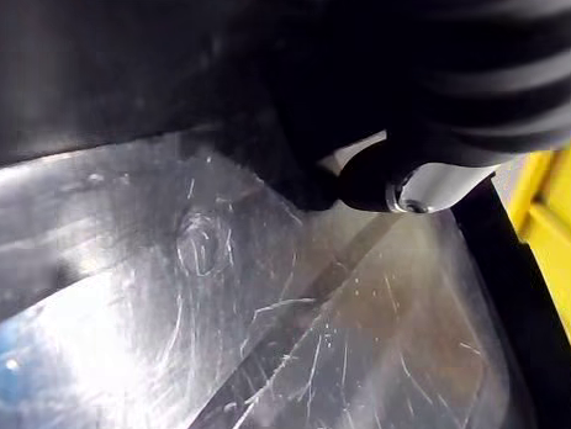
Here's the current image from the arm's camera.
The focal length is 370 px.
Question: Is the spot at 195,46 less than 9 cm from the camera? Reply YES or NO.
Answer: YES

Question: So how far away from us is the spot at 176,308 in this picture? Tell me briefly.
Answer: Depth: 6 cm.

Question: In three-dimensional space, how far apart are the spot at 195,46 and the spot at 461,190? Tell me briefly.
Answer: Best guess: 7 cm.

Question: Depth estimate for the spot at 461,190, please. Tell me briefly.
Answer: 9 cm from the camera.

